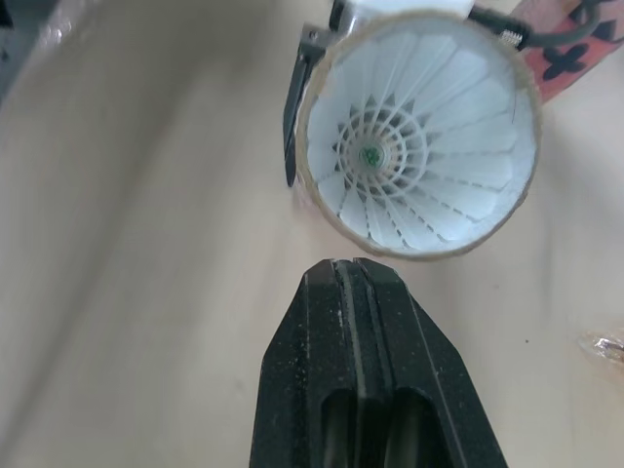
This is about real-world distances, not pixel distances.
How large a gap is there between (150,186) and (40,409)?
0.126 m

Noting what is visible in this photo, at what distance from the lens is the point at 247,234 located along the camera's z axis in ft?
0.773

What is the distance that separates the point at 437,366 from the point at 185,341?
0.176 meters

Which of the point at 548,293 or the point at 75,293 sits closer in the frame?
the point at 75,293

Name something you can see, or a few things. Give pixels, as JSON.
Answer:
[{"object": "tube", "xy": [418, 136]}, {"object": "white shuttlecock", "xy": [390, 160]}]

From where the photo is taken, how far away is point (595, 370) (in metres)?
0.267

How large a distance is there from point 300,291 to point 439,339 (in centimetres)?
2.7

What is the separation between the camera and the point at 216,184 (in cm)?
23.9

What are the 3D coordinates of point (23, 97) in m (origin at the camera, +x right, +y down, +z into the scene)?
(-0.169, -0.079, 0.220)

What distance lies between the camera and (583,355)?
269 mm

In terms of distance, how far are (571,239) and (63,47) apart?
0.385m

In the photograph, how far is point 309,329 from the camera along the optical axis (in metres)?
0.064

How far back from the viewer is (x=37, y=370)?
0.186 meters

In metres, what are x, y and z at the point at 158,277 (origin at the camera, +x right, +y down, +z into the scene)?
(-0.087, 0.024, 0.213)

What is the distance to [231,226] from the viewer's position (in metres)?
0.234

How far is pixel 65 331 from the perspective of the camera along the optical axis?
0.635 ft

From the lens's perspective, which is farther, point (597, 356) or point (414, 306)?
point (597, 356)

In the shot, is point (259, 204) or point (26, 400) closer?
point (26, 400)
